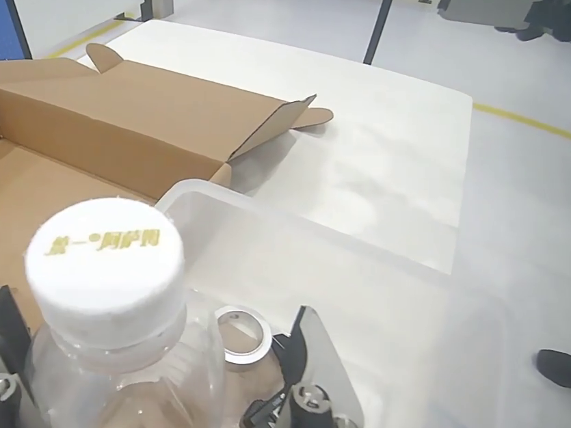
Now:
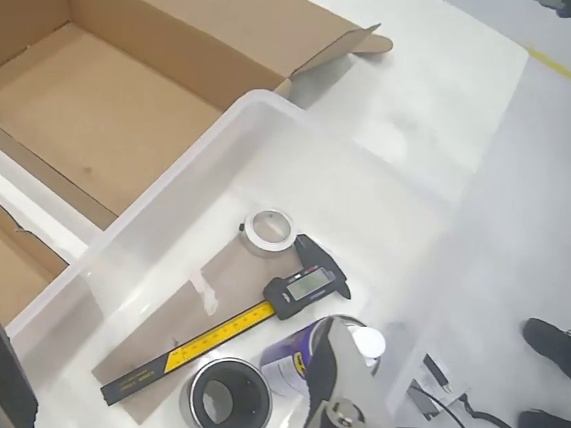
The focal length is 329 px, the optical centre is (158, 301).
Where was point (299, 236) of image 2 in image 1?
[276, 337]
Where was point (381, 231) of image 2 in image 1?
[377, 322]
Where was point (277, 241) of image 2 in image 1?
[250, 349]
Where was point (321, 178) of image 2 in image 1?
[286, 268]
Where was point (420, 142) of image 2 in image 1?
[388, 204]
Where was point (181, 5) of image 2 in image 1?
[105, 108]
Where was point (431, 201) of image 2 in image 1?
[436, 282]
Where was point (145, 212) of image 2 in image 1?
hidden
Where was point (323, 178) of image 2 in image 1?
[289, 268]
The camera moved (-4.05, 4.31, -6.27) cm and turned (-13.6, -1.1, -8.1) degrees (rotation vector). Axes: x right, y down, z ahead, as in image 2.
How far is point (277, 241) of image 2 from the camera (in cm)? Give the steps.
Same point in image 1: (250, 349)
Lens distortion: small
Without the rotation = (250, 349) rotated by (13.6, 1.1, 8.1) degrees = (254, 284)
Parallax in y = 284 - 241 = 43 px
Pixels from centre = 284 - 301 = -17 px
Depth = (focal length * move down - pixels from centre * move ahead) / parallax = (329 * 4.31 - (-17) * (-6.27)) / 43 = (1417.99 - 106.59) / 43 = 1311.4 / 43 = 30.5 cm
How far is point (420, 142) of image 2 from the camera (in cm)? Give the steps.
Same point in image 1: (388, 204)
Lens distortion: too large to triangulate
Estimated depth: about 35.9 cm
